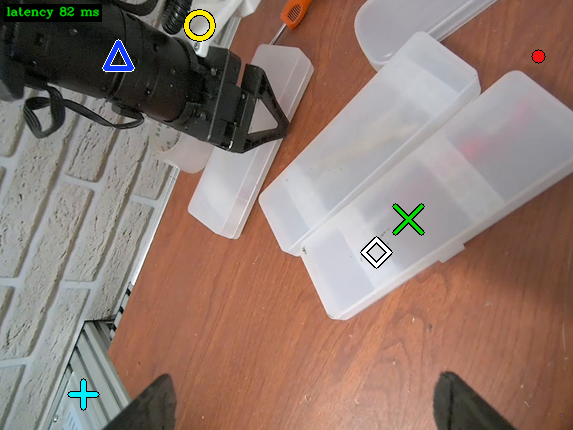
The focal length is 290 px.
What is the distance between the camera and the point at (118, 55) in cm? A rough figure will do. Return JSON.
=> {"estimate_cm": 21}
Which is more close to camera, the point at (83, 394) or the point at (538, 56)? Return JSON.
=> {"estimate": "point at (538, 56)"}
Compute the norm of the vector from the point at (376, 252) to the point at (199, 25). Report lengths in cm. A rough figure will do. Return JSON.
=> {"estimate_cm": 22}
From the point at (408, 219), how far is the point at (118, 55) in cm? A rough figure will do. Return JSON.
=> {"estimate_cm": 23}
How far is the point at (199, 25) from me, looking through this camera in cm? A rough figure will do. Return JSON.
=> {"estimate_cm": 24}
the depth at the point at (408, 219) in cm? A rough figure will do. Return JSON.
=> {"estimate_cm": 21}
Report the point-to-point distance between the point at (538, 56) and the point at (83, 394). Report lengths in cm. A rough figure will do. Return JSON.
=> {"estimate_cm": 67}
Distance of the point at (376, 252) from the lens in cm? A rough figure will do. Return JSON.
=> {"estimate_cm": 22}
